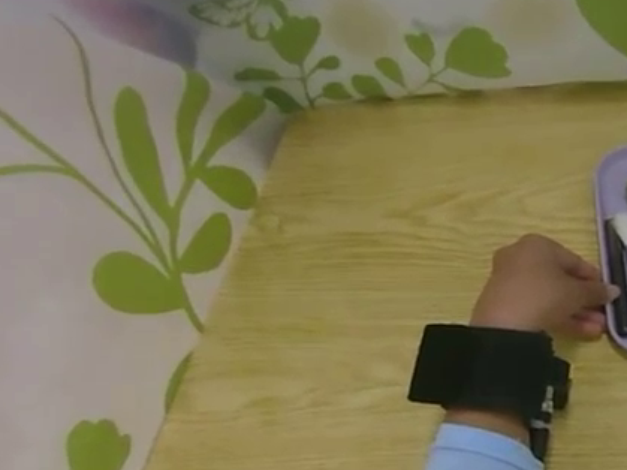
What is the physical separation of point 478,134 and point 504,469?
398 millimetres

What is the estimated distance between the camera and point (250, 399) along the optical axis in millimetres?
573

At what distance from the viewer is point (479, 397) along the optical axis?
1.304ft

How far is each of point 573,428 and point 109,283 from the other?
1.028 feet

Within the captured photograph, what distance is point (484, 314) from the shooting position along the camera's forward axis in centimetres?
42.4

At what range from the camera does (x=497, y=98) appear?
711 mm

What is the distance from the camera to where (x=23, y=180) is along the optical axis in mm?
505

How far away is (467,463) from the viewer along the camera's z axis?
377 millimetres

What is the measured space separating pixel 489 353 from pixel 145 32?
0.420 metres

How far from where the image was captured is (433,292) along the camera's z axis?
1.879 feet

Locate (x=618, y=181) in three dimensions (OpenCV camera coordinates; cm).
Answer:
(22.6, -5.1, 55.3)

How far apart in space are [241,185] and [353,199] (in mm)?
95

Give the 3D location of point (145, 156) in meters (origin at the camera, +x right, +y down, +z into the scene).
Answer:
(-0.108, -0.057, 0.595)

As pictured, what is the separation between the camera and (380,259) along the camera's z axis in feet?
2.029

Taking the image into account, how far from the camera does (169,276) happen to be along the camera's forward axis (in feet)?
1.950

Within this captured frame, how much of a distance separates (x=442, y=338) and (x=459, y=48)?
34.4 centimetres

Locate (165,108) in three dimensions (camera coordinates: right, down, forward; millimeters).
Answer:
(-97, -97, 616)
